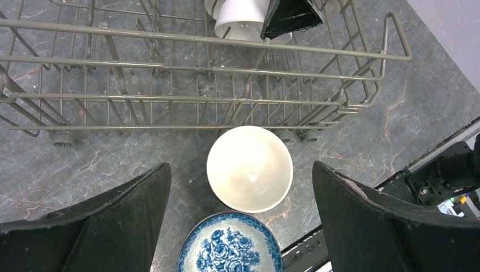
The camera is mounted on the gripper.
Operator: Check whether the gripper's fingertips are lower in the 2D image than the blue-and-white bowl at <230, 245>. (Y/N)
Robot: N.
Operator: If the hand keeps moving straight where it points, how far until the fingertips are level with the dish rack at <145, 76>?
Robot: Around 26.9cm forward.
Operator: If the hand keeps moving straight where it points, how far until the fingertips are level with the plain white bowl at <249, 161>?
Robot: Around 12.2cm forward.
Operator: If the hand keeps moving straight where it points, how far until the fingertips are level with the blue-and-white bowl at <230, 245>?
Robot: Around 1.3cm forward.
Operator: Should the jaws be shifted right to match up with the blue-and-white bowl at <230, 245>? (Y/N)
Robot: N
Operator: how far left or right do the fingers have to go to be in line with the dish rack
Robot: It comes to 16.5cm to the left.
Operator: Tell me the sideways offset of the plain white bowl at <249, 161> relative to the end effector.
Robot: Approximately 1.1cm to the right.
